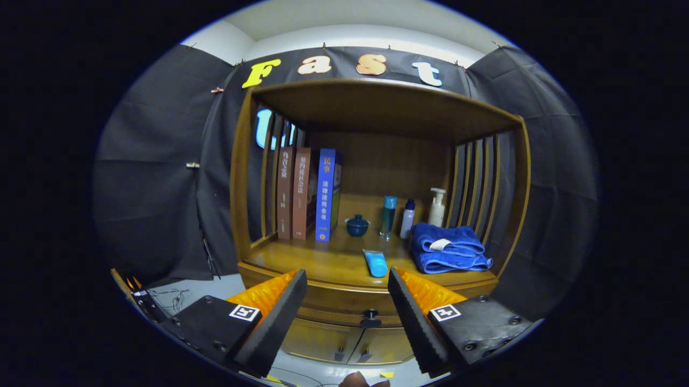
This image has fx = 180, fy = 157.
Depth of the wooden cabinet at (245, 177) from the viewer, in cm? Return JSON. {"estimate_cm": 28.8}
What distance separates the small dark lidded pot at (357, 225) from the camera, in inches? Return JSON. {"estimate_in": 19.8}
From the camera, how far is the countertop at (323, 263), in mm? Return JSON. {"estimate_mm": 339}
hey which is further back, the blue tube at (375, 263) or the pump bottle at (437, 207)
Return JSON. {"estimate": "pump bottle"}
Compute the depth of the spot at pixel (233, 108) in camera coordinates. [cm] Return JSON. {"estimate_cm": 89.2}
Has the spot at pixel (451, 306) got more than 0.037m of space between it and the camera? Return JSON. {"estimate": true}
